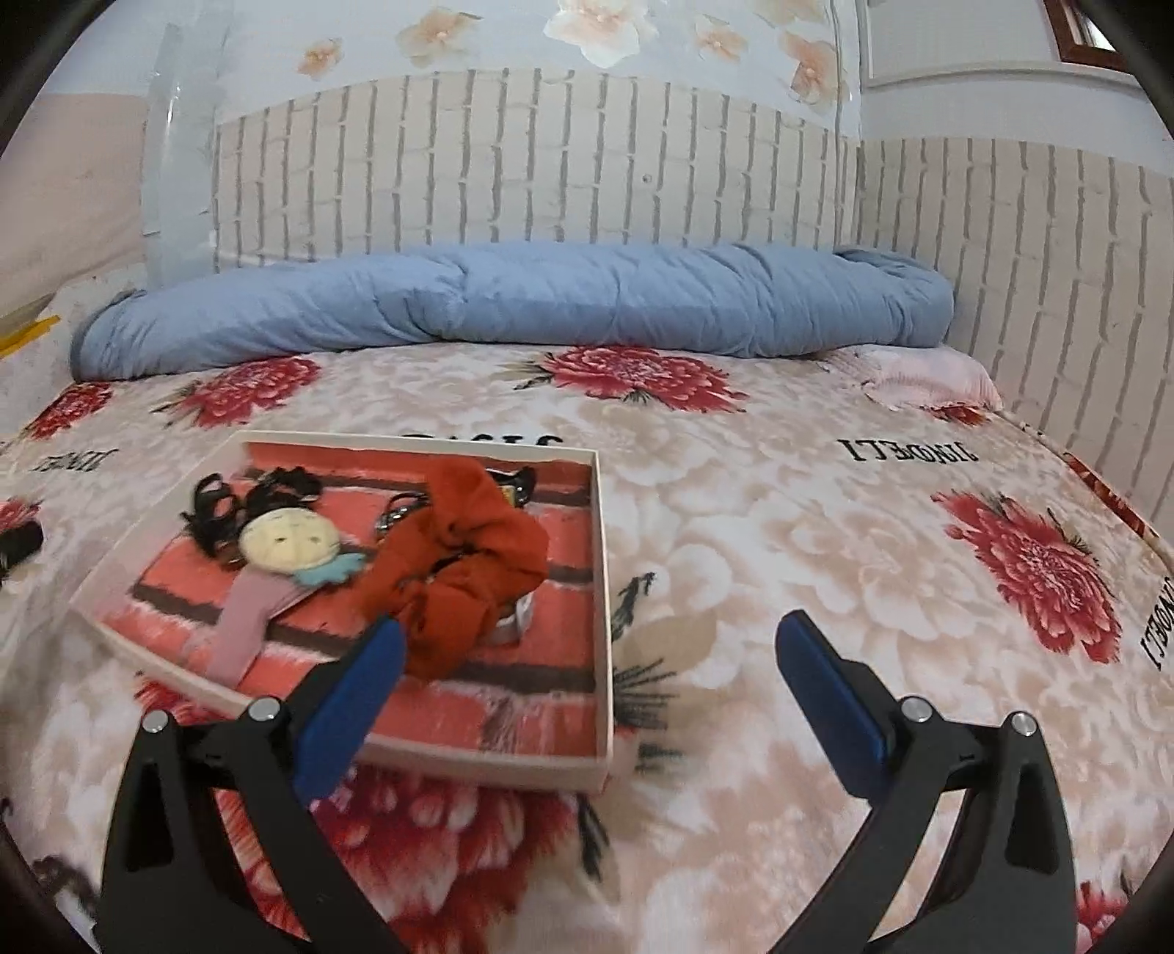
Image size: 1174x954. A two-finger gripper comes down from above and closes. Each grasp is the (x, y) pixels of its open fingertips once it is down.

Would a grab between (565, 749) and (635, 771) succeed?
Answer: Yes

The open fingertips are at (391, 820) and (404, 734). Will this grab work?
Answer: No

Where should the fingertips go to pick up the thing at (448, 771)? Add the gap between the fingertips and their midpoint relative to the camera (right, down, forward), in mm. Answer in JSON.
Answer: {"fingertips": [[475, 731], [566, 839]], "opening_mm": 61, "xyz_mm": [-28, 120, 149]}

